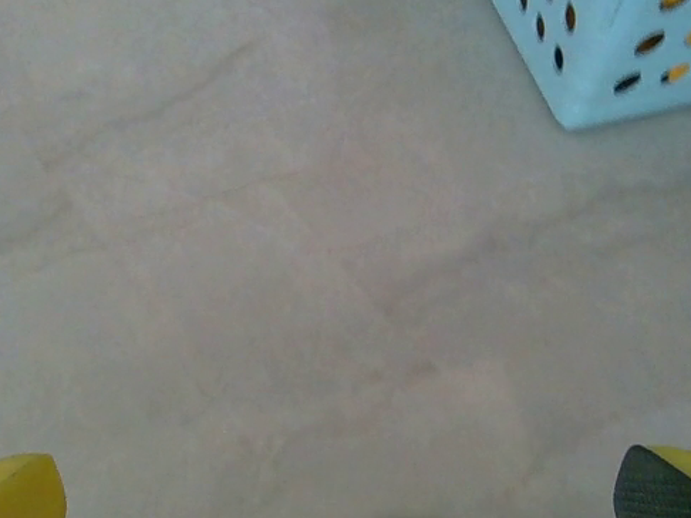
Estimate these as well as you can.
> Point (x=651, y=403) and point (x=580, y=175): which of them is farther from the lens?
point (x=580, y=175)
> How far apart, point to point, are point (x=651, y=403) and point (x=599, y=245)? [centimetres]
4.9
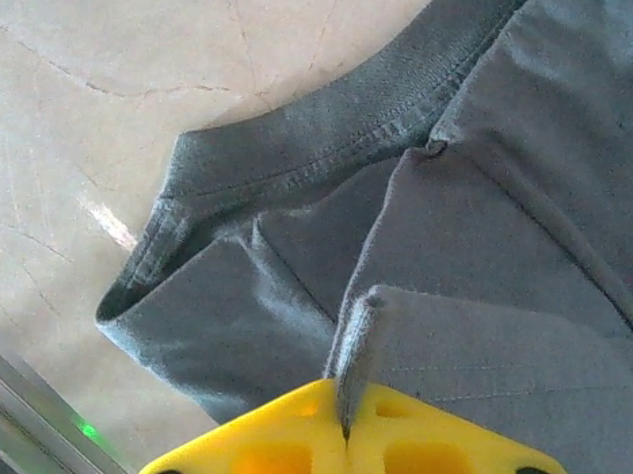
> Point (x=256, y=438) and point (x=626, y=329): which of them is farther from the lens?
point (x=626, y=329)
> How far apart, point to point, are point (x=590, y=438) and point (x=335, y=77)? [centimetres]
15.1
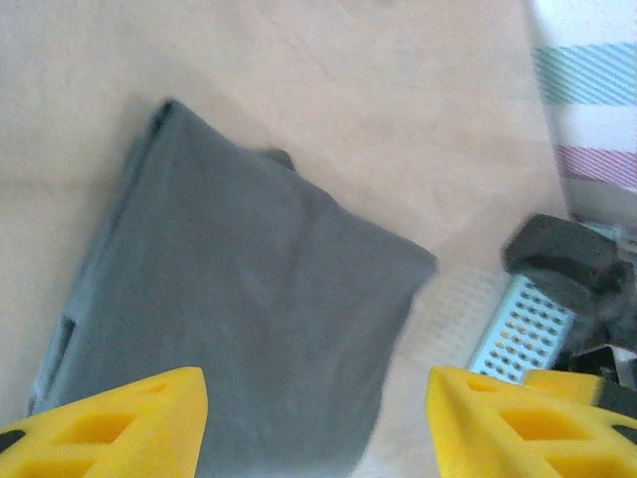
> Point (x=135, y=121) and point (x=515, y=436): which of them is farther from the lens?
point (x=135, y=121)
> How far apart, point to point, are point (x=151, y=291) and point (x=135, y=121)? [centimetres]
7.6
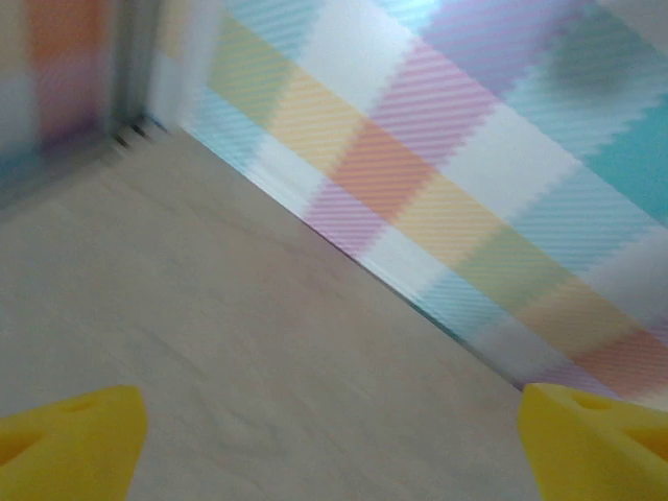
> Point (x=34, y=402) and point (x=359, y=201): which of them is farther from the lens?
point (x=359, y=201)
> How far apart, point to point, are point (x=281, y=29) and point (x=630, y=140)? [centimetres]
31.7
